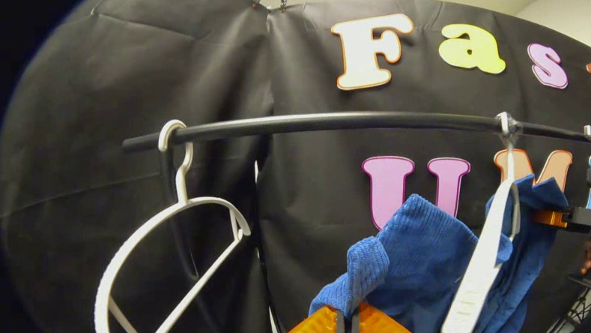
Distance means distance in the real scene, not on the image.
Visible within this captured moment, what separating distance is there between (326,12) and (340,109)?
1.620 feet

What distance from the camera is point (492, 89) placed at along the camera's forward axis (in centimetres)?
52.2

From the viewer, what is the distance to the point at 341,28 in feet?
2.359

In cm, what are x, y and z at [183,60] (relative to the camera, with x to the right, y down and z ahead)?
(-29.6, -30.4, 50.5)

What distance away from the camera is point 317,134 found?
0.734m

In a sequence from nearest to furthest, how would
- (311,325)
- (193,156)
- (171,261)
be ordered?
(311,325) < (171,261) < (193,156)

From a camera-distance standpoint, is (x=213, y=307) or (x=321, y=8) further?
(x=321, y=8)

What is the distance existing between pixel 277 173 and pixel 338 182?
0.192 metres

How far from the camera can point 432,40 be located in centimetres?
60.3

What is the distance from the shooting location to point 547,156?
435mm

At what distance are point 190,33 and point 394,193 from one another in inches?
30.97

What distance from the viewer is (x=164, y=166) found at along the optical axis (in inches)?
8.24

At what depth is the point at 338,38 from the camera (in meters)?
0.726

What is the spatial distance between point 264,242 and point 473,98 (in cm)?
84.4

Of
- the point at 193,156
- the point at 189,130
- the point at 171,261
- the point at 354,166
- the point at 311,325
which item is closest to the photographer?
the point at 311,325

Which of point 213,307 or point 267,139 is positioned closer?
point 213,307

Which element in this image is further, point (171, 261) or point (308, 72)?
point (308, 72)

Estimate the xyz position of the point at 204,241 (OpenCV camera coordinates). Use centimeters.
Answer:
(-23.6, 20.1, 54.0)

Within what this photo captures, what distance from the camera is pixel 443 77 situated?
0.587 meters

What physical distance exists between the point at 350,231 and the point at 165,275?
0.530 meters

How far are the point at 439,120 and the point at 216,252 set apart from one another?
23.60 inches

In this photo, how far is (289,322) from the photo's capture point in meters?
0.706

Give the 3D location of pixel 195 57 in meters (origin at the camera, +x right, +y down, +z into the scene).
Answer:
(-0.279, -0.325, 0.534)
